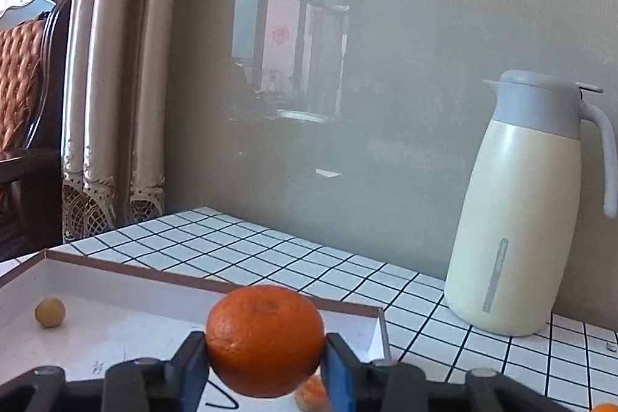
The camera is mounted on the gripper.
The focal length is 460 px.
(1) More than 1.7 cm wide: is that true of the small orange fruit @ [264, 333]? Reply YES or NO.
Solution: YES
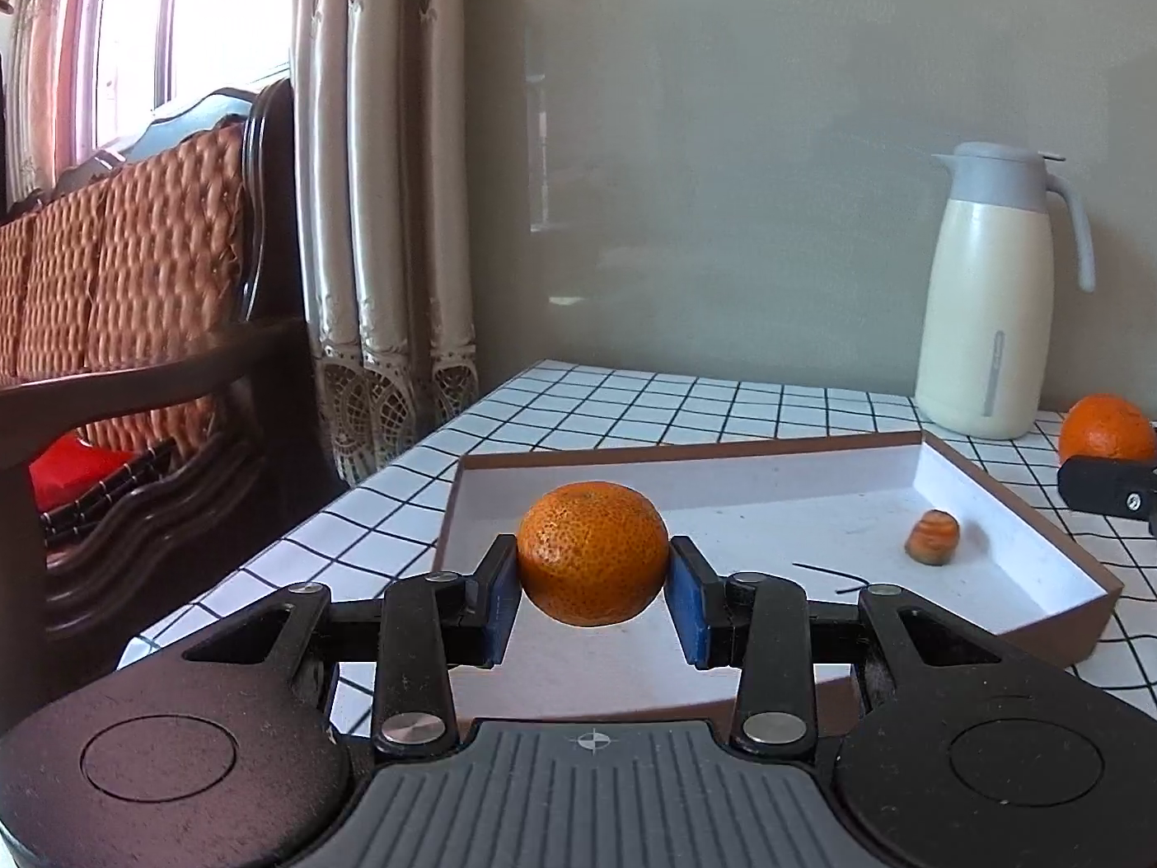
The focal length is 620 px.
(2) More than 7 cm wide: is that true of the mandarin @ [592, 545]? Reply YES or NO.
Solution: NO
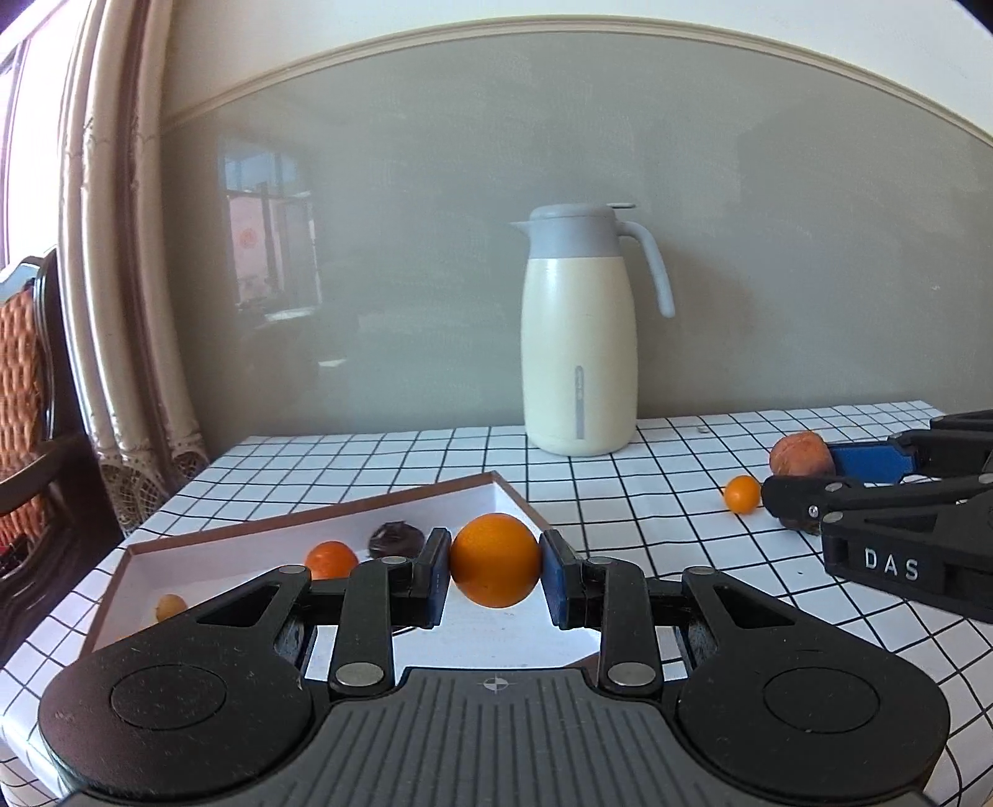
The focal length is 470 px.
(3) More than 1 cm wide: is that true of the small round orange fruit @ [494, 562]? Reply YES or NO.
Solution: YES
